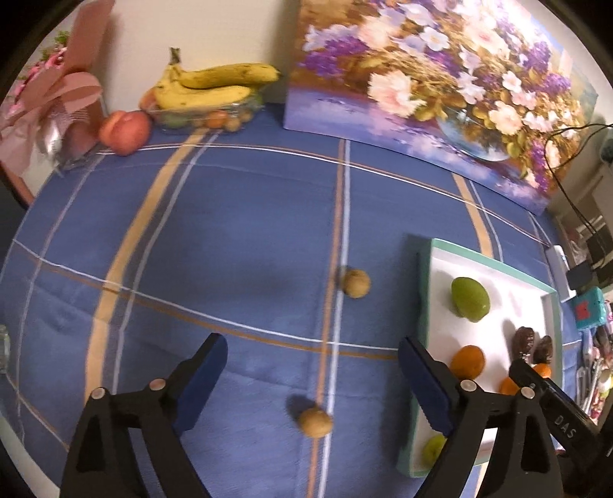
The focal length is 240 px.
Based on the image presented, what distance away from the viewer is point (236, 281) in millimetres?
203

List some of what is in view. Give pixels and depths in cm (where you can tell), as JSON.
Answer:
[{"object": "bowl", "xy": [195, 119], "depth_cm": 28.1}, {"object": "flower painting", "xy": [441, 88], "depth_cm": 22.2}, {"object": "pink gift bag", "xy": [50, 111]}]

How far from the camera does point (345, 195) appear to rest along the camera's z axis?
0.849ft

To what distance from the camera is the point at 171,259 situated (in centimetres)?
20.2

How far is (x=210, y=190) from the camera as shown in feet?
0.796

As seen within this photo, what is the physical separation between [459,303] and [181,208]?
312mm

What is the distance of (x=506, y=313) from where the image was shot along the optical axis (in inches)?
8.71

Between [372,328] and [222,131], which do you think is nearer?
[372,328]

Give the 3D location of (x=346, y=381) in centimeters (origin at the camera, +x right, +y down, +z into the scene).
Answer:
(3.0, 9.3, 17.8)

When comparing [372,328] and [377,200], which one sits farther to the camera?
[377,200]

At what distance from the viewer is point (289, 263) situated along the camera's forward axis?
216 mm

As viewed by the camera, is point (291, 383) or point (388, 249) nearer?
point (291, 383)

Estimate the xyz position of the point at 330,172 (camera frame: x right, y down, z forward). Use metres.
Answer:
(0.026, -0.120, 0.274)

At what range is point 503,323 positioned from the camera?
0.705 ft

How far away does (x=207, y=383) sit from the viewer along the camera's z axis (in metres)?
0.078

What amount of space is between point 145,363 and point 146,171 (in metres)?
0.251

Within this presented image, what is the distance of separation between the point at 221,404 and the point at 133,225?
214mm

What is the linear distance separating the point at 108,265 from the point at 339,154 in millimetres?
322
